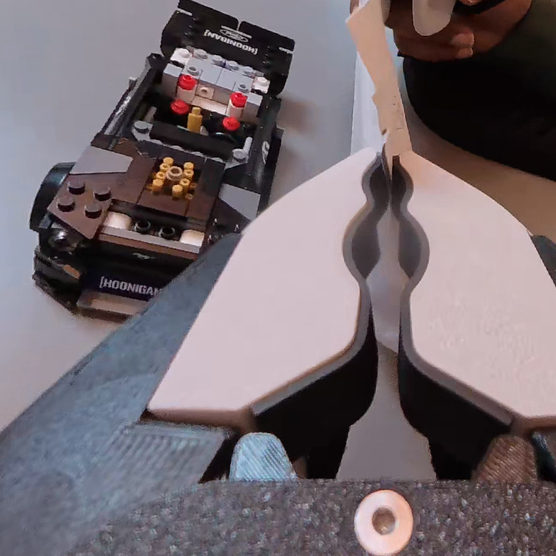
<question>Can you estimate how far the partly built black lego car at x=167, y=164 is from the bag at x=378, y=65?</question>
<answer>I get 107 millimeters.</answer>
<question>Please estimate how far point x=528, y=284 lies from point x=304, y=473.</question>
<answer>Estimated: 122 millimeters.</answer>
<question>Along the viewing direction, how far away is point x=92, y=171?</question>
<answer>Around 188 millimeters.</answer>
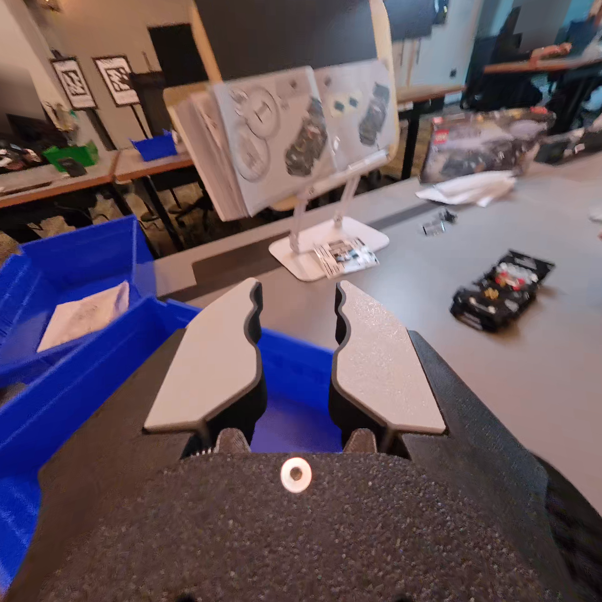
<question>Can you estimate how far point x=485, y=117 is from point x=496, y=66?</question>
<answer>I get 3186 millimeters.</answer>
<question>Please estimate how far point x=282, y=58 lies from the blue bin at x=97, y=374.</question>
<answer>Estimated: 436 millimeters.</answer>
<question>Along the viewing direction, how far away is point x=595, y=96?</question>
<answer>Around 3379 millimeters.</answer>
